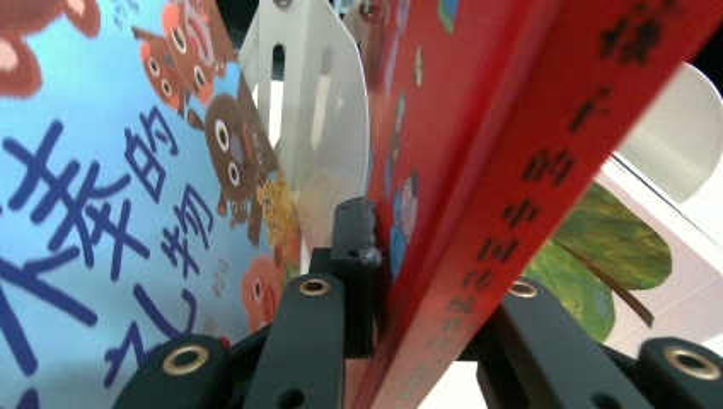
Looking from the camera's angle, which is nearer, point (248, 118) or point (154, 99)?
point (154, 99)

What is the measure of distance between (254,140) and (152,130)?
0.085 metres

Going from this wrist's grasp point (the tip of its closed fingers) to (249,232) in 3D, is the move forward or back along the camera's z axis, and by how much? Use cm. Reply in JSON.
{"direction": "forward", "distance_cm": 4.6}

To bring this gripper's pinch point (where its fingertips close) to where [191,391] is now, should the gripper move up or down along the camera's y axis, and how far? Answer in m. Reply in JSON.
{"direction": "down", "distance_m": 0.018}

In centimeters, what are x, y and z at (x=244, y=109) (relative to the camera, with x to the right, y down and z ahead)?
(-5.6, -4.5, 17.6)

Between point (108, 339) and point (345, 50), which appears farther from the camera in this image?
point (345, 50)

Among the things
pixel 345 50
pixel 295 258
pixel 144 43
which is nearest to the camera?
pixel 144 43

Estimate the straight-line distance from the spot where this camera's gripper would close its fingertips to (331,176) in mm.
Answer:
83

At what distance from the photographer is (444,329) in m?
0.061

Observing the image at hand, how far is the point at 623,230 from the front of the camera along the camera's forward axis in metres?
0.162

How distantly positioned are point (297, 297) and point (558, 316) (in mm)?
47

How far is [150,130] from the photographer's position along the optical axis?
9.9 centimetres

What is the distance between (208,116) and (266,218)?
64mm

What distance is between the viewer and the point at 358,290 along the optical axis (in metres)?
0.080

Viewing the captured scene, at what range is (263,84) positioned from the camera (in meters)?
0.195

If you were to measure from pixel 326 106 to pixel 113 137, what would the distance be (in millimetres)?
106

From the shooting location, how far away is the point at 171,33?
0.385ft

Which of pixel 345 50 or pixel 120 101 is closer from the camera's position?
pixel 120 101

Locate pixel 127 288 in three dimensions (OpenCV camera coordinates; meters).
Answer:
(-0.052, 0.019, 0.082)

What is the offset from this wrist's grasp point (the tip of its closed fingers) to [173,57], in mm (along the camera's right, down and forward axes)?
(-69, -54, 3)

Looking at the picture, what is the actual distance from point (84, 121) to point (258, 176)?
0.347 ft

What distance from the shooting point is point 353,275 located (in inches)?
3.13

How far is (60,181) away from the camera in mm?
69

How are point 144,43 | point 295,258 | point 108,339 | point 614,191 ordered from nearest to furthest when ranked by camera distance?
point 108,339 → point 144,43 → point 614,191 → point 295,258

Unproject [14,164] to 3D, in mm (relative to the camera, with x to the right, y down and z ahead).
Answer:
(-57, -7, 61)

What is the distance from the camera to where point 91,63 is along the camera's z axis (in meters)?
0.081
